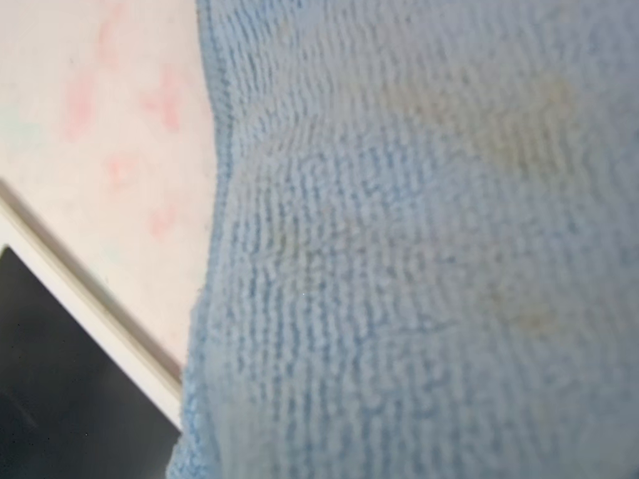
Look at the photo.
the depth at the spot at pixel (x=0, y=294), in mm? 135
camera to the spot at pixel (x=2, y=224) distance pls
In mm, please. 136
What's the depth of the spot at pixel (x=82, y=253) in this frame, in mm? 128
how far is the spot at pixel (x=61, y=458) from the spot at pixel (x=82, y=253) in real life
In mm, please. 62
How far off is the spot at pixel (x=127, y=382) from whoever took this picture, in mm? 121
Tell me the distance from the viewpoint to the spot at pixel (x=120, y=323). In mm, please. 123
Please give distance of the spot at pixel (x=127, y=382) from the spot at pixel (x=120, y=323). In mm, please. 17
